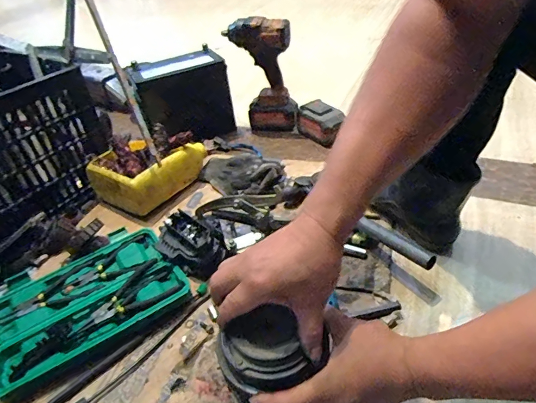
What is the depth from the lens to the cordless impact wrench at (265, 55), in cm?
102.5
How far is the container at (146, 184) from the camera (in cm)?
88.1
